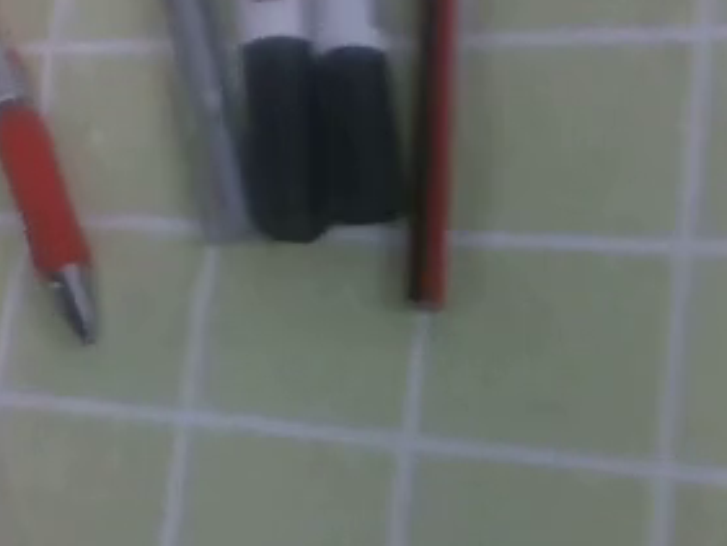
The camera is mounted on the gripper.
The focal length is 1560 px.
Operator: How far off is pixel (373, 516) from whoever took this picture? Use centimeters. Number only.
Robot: 29.0
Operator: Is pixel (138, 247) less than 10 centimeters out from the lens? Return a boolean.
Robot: false
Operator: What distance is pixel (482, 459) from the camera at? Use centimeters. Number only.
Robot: 28.4
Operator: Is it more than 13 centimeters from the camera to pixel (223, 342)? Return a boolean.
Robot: true
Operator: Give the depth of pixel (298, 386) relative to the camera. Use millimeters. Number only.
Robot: 304
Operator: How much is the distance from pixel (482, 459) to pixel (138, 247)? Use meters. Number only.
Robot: 0.091
